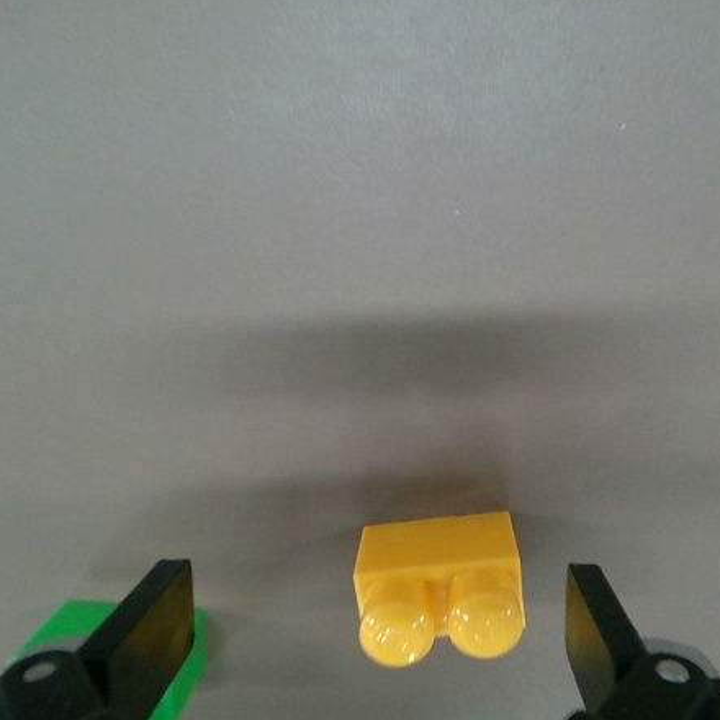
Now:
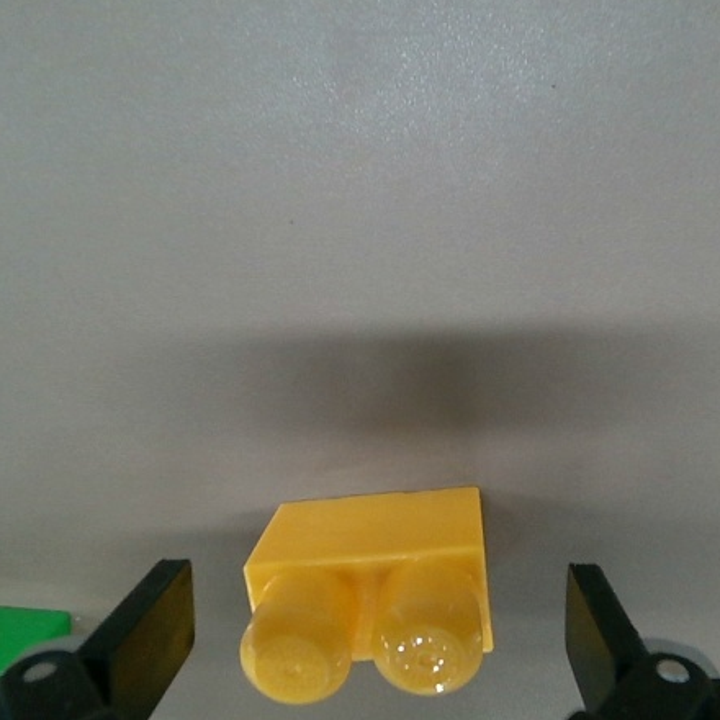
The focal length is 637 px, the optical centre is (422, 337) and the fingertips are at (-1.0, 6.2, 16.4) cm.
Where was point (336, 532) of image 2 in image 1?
[410, 548]
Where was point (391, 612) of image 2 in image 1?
[457, 604]
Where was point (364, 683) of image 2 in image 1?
[444, 650]
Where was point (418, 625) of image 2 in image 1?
[478, 612]
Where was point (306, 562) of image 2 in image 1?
[393, 571]
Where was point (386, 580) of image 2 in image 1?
[451, 581]
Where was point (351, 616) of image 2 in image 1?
[429, 606]
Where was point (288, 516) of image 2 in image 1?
[373, 536]
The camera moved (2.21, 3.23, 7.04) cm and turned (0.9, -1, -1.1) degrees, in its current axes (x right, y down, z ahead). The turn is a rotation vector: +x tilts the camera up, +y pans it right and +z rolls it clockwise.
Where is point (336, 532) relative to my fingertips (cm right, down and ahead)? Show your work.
Same point in image 1: (410, 548)
Lens distortion: small
With the camera's turn undone = (410, 548) rotated by (-0.9, 1, 1.1) degrees = (417, 559)
Shift in x = 417 - 336 = 81 px
Pixels from centre = 417 - 422 = -5 px
Depth = (focal length · move right - pixels from centre · move ahead) / shift = (637 · 2.21 - (-5) · 7.04) / 81 = (1407.77 - (-35.2)) / 81 = 1442.97 / 81 = 17.8 cm
Right of the camera = (x - centre x) · depth / focal length = (336 - 422) · 17.8 / 637 = -2.4 cm
Down from the camera = (y - centre y) · depth / focal length = (532 - 337) · 17.8 / 637 = 5.4 cm
Offset = (right, down, depth) - fingertips = (-2.4, 5.4, 17.8) - (-1.0, 6.2, 16.4) = (-1.4, -0.8, 1.4) cm
Between the fingers? no
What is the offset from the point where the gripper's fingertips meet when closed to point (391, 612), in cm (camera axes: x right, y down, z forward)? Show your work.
Same point in image 1: (457, 604)
Lens distortion: small
With the camera's turn undone = (457, 604) rotated by (-0.9, 1, 1.1) degrees = (463, 617)
Shift in x = 463 - 391 = 72 px
Pixels from centre = 463 - 422 = 41 px
Depth = (focal length · move right - pixels from centre · move ahead) / shift = (637 · 2.21 - 41 · 7.04) / 72 = (1407.77 - 288.64) / 72 = 1119.13 / 72 = 15.5 cm
Right of the camera = (x - centre x) · depth / focal length = (391 - 422) · 15.5 / 637 = -0.8 cm
Down from the camera = (y - centre y) · depth / focal length = (612 - 337) · 15.5 / 637 = 6.7 cm
Offset = (right, down, depth) - fingertips = (-0.8, 6.7, 15.5) - (-1.0, 6.2, 16.4) = (0.2, 0.5, -0.9) cm
Between the fingers? yes
